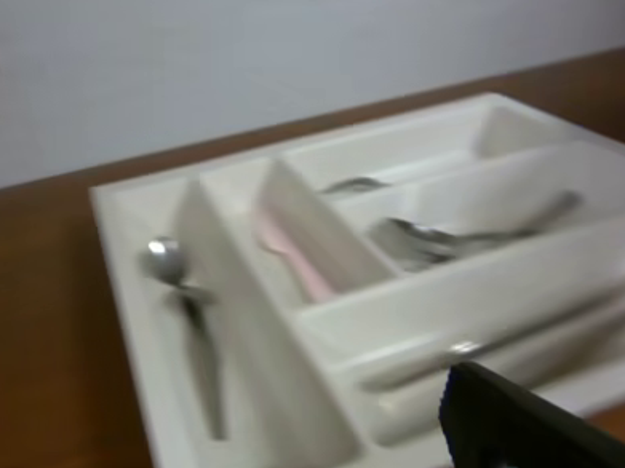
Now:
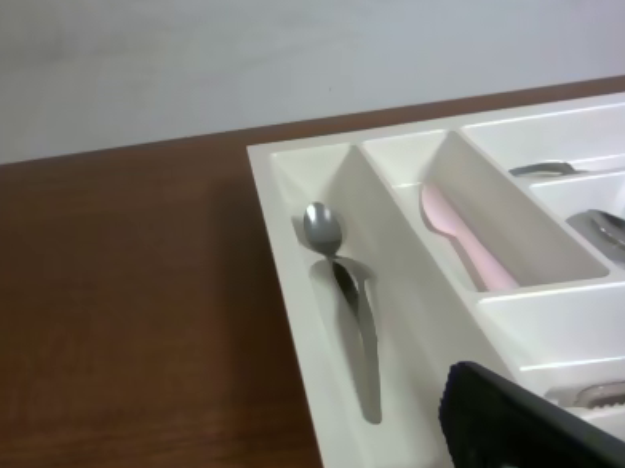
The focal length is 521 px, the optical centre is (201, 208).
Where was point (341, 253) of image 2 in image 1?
[188, 282]
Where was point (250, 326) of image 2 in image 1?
[105, 367]
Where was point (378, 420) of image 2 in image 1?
[224, 438]
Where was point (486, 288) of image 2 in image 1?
[310, 299]
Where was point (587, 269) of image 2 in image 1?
[379, 273]
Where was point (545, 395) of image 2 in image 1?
[358, 387]
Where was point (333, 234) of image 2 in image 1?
[176, 266]
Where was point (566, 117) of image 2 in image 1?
[365, 138]
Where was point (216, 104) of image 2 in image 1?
[63, 145]
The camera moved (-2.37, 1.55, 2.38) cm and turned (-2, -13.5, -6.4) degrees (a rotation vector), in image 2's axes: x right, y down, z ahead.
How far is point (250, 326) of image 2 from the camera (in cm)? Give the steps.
Match in image 1: (105, 367)
Lens distortion: small
Without the rotation = (105, 367) rotated by (2, 13.5, 6.4) degrees = (213, 340)
Shift in x = 213 - 250 = -37 px
Pixels from centre = 213 - 201 = 12 px
Depth = (focal length * move right - pixels from centre * move ahead) / shift = (521 * (-2.37) - 12 * 2.38) / (-37) = (-1234.77 - 28.56) / (-37) = -1263.33 / (-37) = 34.1 cm
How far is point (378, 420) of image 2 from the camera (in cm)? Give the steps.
Match in image 1: (224, 438)
Lens distortion: small
Without the rotation = (224, 438) rotated by (2, 13.5, 6.4) degrees = (323, 432)
Shift in x = 323 - 378 = -55 px
Pixels from centre = 323 - 201 = 122 px
Depth = (focal length * move right - pixels from centre * move ahead) / shift = (521 * (-2.37) - 122 * 2.38) / (-55) = (-1234.77 - 290.36) / (-55) = -1525.13 / (-55) = 27.7 cm
